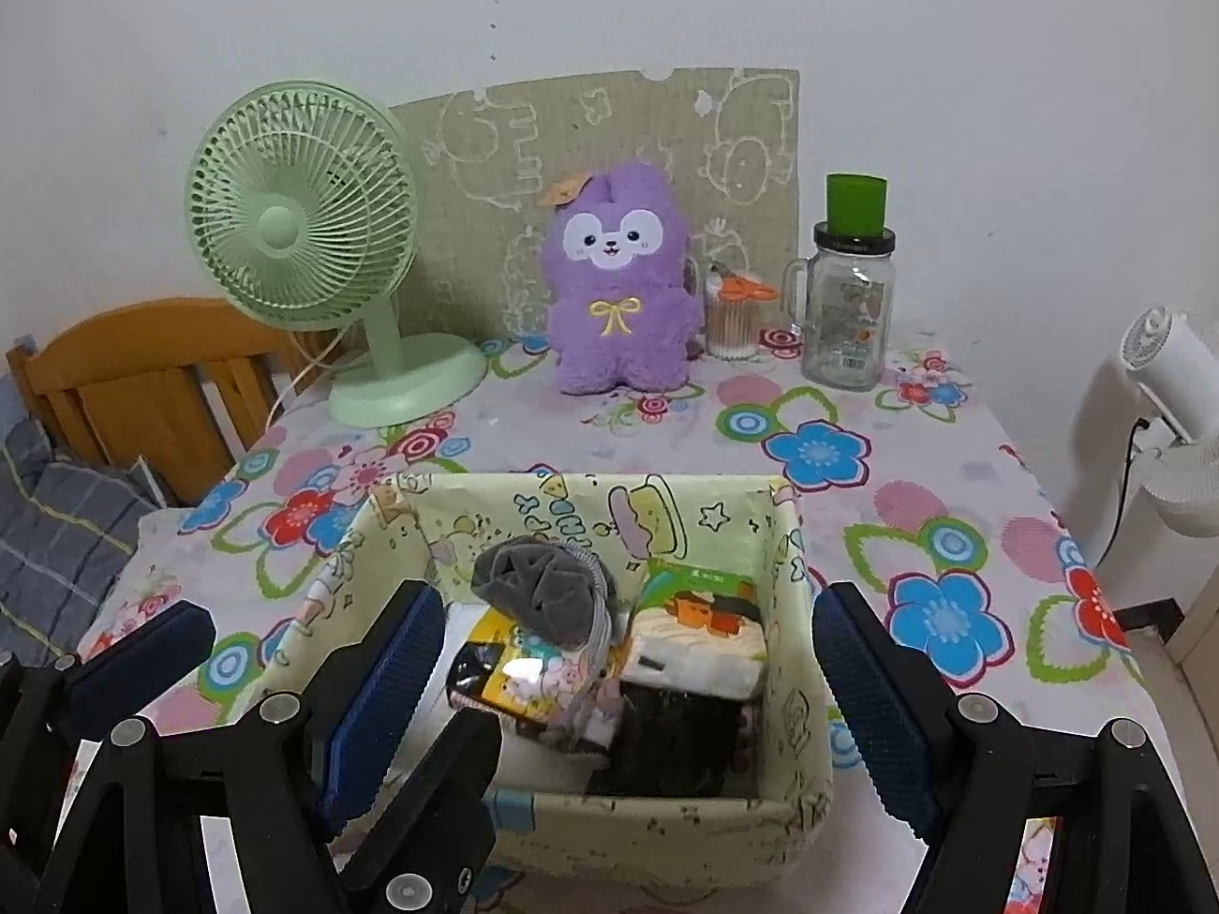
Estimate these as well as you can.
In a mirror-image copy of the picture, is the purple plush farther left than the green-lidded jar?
no
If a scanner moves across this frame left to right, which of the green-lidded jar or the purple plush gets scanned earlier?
the purple plush
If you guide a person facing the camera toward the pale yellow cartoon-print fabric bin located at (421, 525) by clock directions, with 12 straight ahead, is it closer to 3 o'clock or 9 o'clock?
3 o'clock
